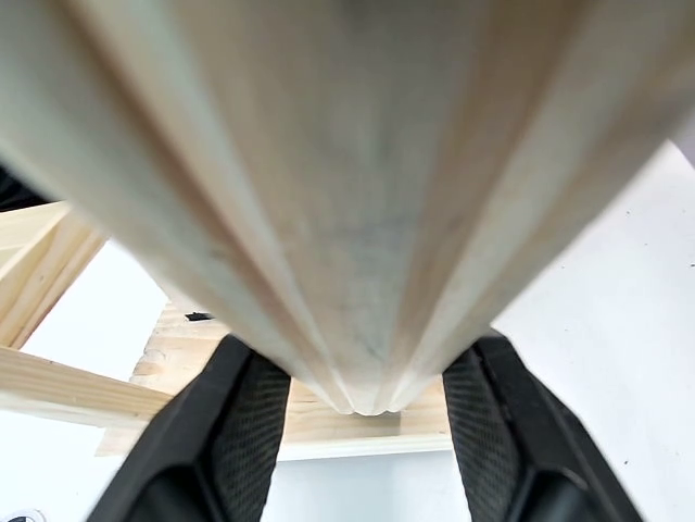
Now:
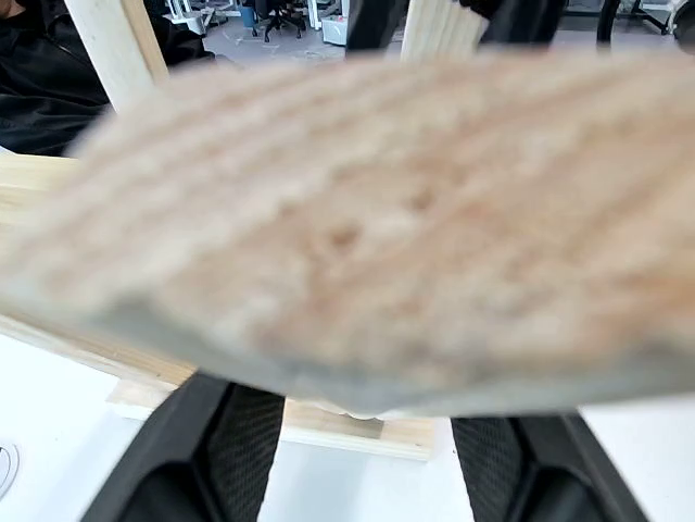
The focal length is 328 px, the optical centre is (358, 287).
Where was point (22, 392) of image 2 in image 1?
[28, 454]
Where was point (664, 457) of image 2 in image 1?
[677, 339]
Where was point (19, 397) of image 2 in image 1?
[27, 460]
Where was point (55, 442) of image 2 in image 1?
[77, 493]
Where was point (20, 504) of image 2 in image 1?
out of view
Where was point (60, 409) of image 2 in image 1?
[71, 460]
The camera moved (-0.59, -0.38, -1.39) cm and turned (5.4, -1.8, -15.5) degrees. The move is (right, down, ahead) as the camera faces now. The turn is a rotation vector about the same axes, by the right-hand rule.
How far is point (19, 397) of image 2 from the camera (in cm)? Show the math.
Match in image 1: (27, 460)
Lens distortion: too large to triangulate
Depth: about 27.8 cm
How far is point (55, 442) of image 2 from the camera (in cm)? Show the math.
Match in image 1: (77, 493)
Lens distortion: small
Corrected for the turn = (77, 493) rotated by (-5.4, 1.8, 15.5) degrees = (30, 446)
Shift in x = 30 - 55 = -25 px
Pixels from centre = 30 - 358 = -328 px
Depth = (focal length * move right - pixels from centre * move ahead) / shift = (328 * (-0.59) - (-328) * (-1.39)) / (-25) = (-193.52 - 455.92) / (-25) = -649.44 / (-25) = 26.0 cm
